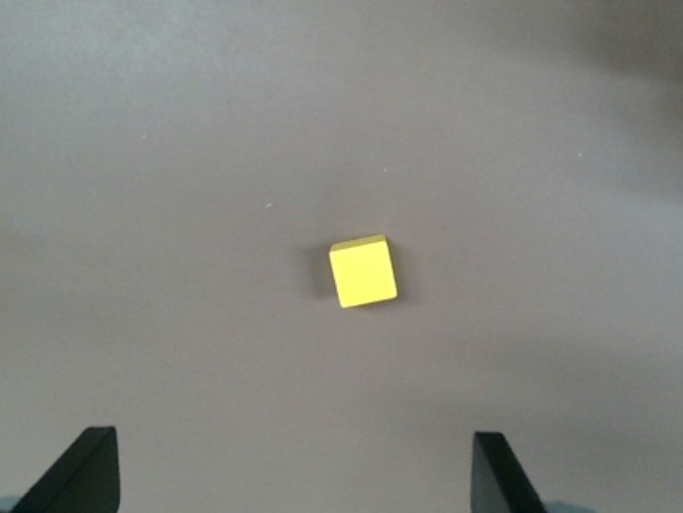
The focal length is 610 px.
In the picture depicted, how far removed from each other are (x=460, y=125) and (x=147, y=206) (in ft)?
0.973

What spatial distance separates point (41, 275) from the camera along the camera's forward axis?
0.574m

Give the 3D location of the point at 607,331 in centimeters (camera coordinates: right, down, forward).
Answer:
(24.6, 6.9, 56.0)

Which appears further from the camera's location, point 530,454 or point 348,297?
point 530,454

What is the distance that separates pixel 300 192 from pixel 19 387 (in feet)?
1.108

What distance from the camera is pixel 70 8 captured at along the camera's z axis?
0.532m

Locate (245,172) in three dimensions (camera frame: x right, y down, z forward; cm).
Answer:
(-8.8, -7.7, 55.0)

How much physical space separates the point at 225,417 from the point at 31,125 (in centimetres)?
32.9

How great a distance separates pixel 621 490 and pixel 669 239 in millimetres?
244

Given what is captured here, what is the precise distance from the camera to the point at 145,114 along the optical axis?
0.545 metres

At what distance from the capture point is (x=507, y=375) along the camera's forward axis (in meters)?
0.571

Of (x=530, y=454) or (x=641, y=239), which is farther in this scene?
(x=530, y=454)

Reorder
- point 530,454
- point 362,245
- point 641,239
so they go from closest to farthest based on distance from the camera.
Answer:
1. point 362,245
2. point 641,239
3. point 530,454

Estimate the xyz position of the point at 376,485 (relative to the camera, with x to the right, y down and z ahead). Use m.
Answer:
(0.034, 0.222, 0.595)

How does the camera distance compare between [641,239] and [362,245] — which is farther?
[641,239]

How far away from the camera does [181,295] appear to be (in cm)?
57.2

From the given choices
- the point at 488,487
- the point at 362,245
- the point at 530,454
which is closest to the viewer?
the point at 488,487

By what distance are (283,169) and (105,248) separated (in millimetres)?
185

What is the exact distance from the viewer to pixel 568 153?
0.535m

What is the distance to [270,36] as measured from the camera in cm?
52.9

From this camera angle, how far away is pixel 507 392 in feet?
1.882

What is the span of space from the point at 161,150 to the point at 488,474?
482 millimetres

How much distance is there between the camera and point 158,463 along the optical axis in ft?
1.972
